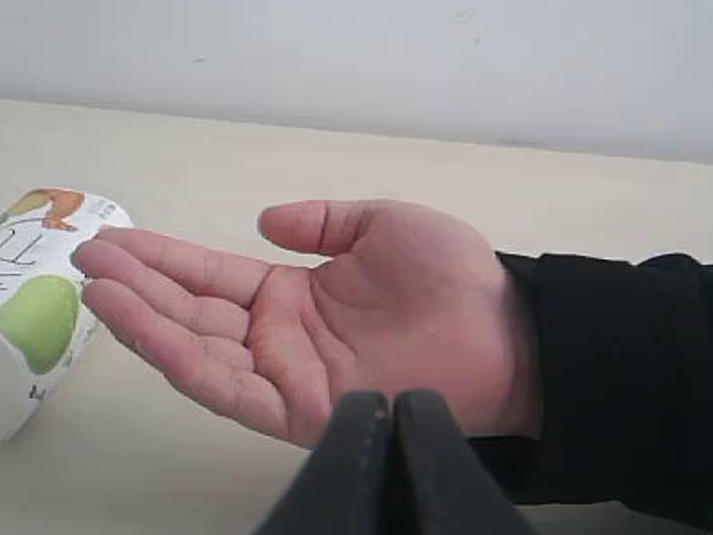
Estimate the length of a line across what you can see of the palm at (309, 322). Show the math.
Real span ~ 12.2 cm
Edge pixels: (117, 335), (517, 310)
Apparent span = sqrt((517 - 117)**2 + (335 - 310)**2) = 401 px
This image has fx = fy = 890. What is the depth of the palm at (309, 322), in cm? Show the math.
Depth = focal length * real span / apparent span = 890 * 12.2 / 401 = 27.1 cm
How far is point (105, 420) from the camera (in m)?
0.392
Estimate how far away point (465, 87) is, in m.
0.675
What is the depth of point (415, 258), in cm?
27.4
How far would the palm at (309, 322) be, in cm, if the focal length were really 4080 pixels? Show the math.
Depth = focal length * real span / apparent span = 4080 * 12.2 / 401 = 124.1 cm
